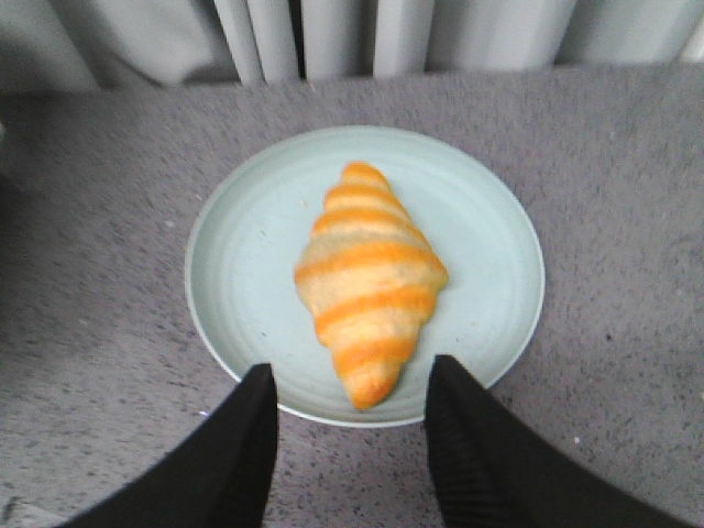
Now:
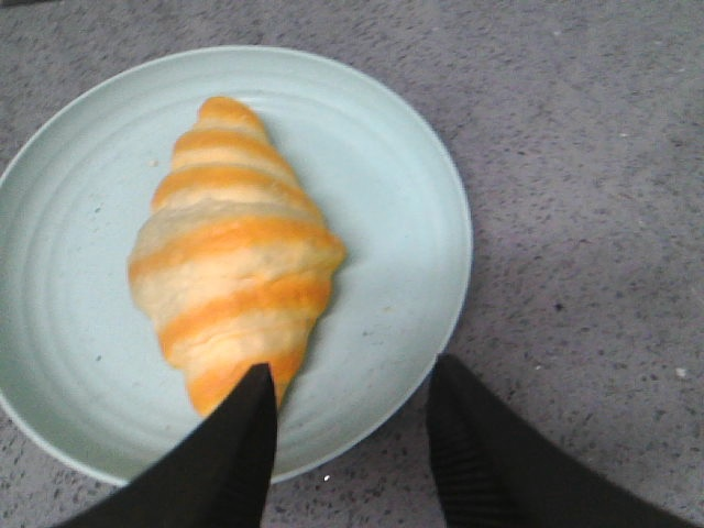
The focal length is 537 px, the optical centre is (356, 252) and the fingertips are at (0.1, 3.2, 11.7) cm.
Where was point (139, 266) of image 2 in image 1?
[308, 270]
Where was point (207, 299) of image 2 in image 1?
[357, 295]
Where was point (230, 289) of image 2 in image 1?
[374, 290]
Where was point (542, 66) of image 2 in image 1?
[600, 159]
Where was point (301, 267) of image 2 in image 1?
[421, 282]
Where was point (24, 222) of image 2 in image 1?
[216, 236]
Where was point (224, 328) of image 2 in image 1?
[368, 317]
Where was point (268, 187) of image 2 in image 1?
[400, 225]
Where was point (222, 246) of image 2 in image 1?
[371, 261]
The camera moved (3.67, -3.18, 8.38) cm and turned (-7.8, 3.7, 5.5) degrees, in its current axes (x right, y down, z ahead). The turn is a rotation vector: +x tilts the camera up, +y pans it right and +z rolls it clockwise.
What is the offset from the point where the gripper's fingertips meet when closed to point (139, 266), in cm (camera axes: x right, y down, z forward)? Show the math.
Same point in image 1: (308, 270)
Lens distortion: small
With the camera's turn undone = (308, 270) rotated by (7.8, -3.7, -5.5) degrees = (271, 203)
Parallax in x = 271 - 139 = 132 px
Pixels from centre = 271 - 356 = -85 px
Depth = (focal length * move right - pixels from centre * move ahead) / parallax = (537 * 3.67 - (-85) * 8.38) / 132 = (1970.79 - (-712.3)) / 132 = 2683.09 / 132 = 20.3 cm
Right of the camera = (x - centre x) * depth / focal length = (139 - 356) * 20.3 / 537 = -8.2 cm
Down from the camera = (y - centre y) * depth / focal length = (266 - 252) * 20.3 / 537 = 0.5 cm
From the fingertips = (right, down, depth) - fingertips = (-8.2, 0.5, 20.3) - (0.1, 3.2, 11.7) = (-8.3, -2.7, 8.6) cm
Would closing now pinch that exact spot? no
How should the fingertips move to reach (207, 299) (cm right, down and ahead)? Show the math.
Same point in image 1: (357, 295)
Lens distortion: small
With the camera's turn undone = (357, 295) rotated by (7.8, -3.7, -5.5) degrees = (323, 223)
Parallax in x = 323 - 207 = 116 px
Pixels from centre = 323 - 356 = -33 px
Depth = (focal length * move right - pixels from centre * move ahead) / parallax = (537 * 3.67 - (-33) * 8.38) / 116 = (1970.79 - (-276.54)) / 116 = 2247.33 / 116 = 19.4 cm
Right of the camera = (x - centre x) * depth / focal length = (207 - 356) * 19.4 / 537 = -5.4 cm
Down from the camera = (y - centre y) * depth / focal length = (299 - 252) * 19.4 / 537 = 1.7 cm
From the fingertips = (right, down, depth) - fingertips = (-5.4, 1.7, 19.4) - (0.1, 3.2, 11.7) = (-5.5, -1.5, 7.7) cm
Would closing now pinch that exact spot? no
